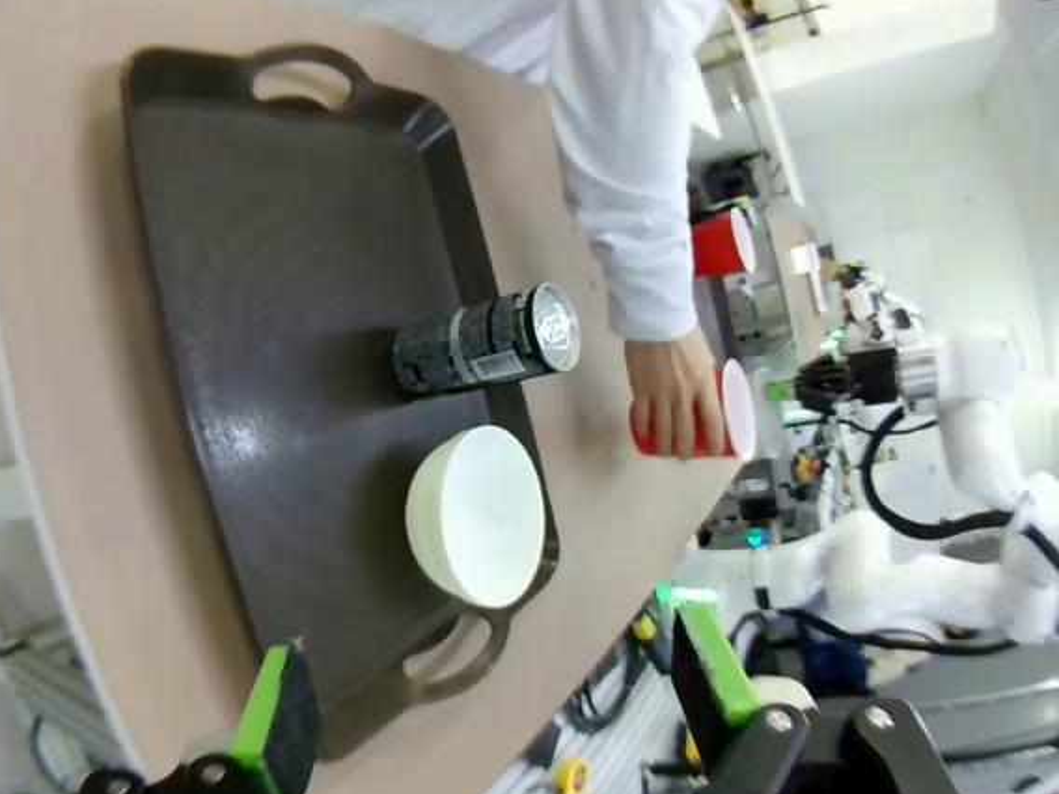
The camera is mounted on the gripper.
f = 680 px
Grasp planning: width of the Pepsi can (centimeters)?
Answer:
4.6 cm
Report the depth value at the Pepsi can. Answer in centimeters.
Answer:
38.0 cm
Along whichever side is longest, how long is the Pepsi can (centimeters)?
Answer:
11.8 cm
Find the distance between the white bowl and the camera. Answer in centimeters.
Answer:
40.1 cm
